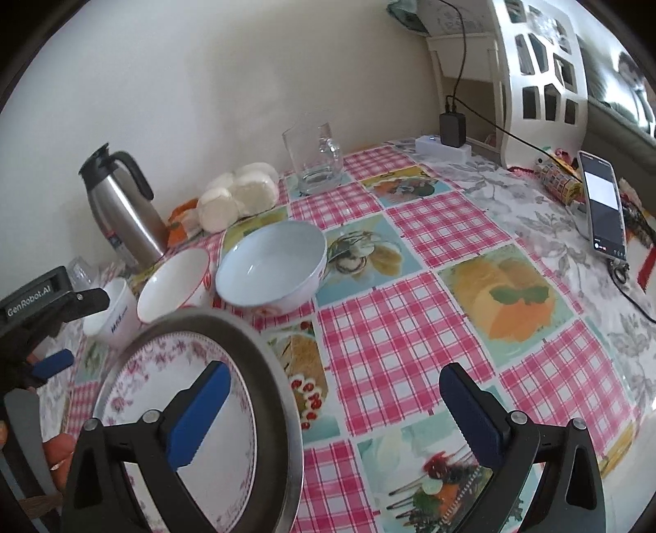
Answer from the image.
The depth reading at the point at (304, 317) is 10 inches.
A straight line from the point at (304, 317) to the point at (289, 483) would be 6 inches long.
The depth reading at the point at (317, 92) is 18 inches.
